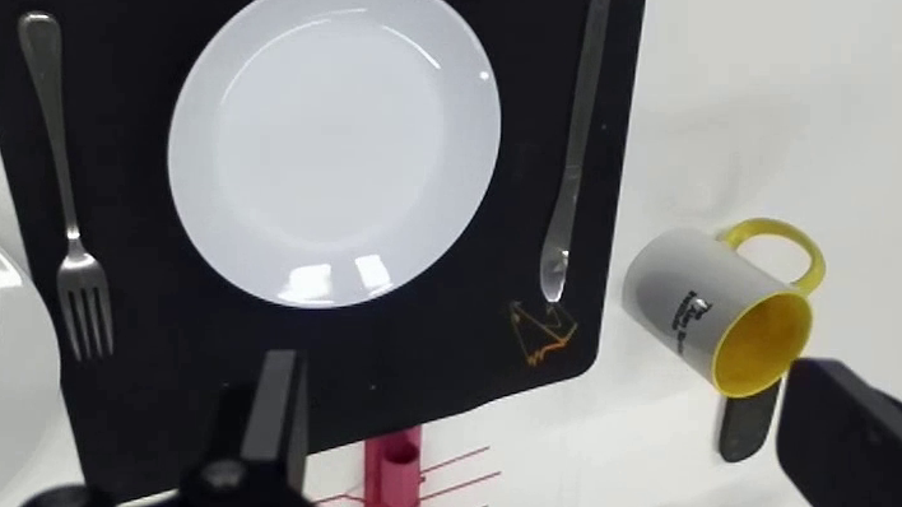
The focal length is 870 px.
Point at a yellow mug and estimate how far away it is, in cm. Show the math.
Location: (730, 317)
Endpoints: (669, 232), (803, 348)
Size in pixels = √((803 − 669)² + (348 − 232)²) = 177 px
Actual size ≈ 11.7 cm
Depth = focal length × actual size / size in pixels = 870 × 11.7 / 177 = 57.5 cm
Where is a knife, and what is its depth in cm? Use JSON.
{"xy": [554, 250], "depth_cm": 58.5}
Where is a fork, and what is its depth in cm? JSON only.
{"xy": [84, 292], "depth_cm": 47.3}
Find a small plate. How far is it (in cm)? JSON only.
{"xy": [334, 142], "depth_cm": 48.2}
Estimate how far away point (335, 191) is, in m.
0.496
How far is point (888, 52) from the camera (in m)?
0.617
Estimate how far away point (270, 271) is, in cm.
49.5
